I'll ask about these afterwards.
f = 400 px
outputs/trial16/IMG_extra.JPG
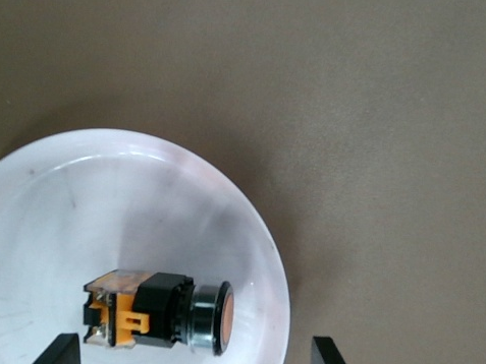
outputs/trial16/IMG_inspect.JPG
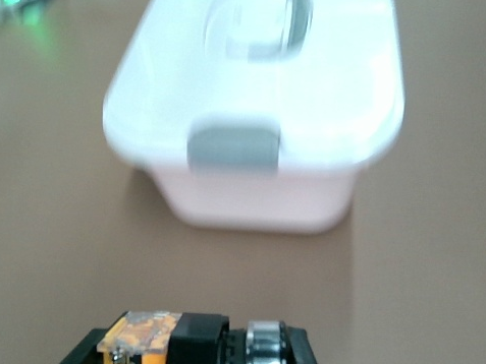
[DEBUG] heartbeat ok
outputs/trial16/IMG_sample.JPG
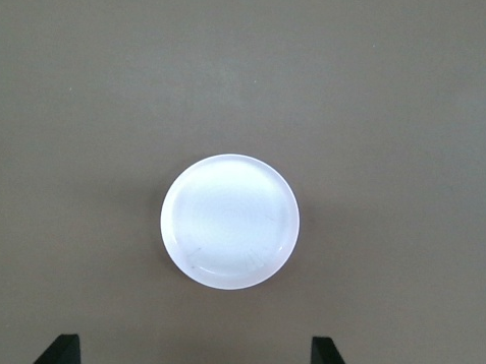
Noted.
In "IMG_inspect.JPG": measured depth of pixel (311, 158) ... 28.2cm
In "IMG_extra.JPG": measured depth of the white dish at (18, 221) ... 21.0cm
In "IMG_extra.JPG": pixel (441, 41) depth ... 20.6cm
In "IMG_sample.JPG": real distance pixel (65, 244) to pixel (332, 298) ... 38.6cm
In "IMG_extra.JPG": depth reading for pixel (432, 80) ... 20.7cm
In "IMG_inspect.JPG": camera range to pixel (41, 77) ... 62.7cm
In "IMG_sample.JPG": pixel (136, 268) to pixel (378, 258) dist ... 34.1cm
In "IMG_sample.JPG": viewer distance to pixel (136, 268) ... 54.2cm
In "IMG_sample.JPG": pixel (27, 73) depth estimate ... 50.3cm
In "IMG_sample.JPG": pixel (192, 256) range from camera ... 54.1cm
